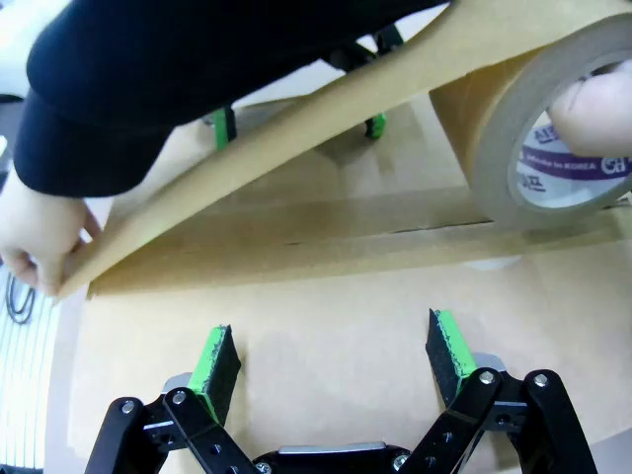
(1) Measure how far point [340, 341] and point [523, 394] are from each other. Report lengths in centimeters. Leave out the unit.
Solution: 8.3
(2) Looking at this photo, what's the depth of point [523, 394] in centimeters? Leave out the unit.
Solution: 9.2
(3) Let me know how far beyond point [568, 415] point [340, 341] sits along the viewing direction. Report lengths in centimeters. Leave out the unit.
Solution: 7.9
